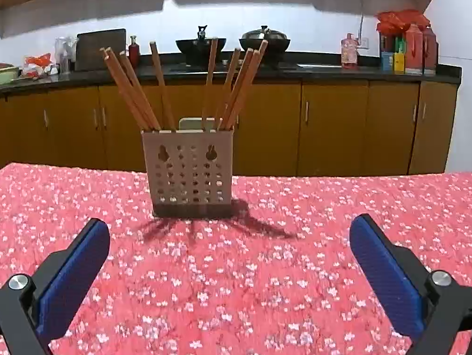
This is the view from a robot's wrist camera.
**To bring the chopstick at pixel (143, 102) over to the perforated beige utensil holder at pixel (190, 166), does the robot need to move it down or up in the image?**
Down

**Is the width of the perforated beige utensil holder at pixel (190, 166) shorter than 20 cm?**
Yes

